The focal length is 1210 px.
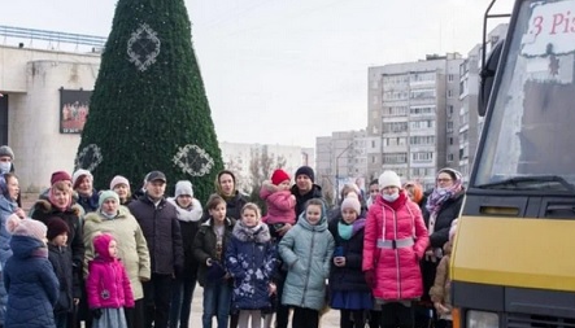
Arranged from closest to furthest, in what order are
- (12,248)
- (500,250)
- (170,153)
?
(500,250)
(12,248)
(170,153)

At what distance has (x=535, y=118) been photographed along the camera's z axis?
23.0ft

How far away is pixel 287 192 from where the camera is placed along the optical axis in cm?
1334

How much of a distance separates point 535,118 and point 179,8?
1085 centimetres

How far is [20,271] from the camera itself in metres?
9.61

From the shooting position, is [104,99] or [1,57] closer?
[104,99]

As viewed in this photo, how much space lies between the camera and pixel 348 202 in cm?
1271

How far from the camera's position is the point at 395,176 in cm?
1182

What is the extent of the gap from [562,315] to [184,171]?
10.7 metres

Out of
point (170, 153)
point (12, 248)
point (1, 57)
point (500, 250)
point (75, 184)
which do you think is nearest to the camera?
point (500, 250)

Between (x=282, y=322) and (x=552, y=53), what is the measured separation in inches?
264

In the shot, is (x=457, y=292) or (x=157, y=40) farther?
(x=157, y=40)

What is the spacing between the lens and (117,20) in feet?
56.2

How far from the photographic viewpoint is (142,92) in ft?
54.7

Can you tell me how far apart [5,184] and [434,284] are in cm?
443

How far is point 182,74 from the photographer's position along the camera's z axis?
668 inches

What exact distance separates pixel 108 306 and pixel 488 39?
16.2 feet

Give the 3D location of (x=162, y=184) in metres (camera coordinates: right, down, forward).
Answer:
(-1.29, 0.22, 12.55)

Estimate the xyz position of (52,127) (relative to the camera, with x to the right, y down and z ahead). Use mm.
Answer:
(-11630, -1794, 60359)

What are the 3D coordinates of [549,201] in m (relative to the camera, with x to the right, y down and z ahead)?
(1.43, 0.21, 6.55)

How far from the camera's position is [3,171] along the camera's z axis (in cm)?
1142

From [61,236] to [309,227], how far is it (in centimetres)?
285

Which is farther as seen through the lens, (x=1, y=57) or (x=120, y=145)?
(x=1, y=57)
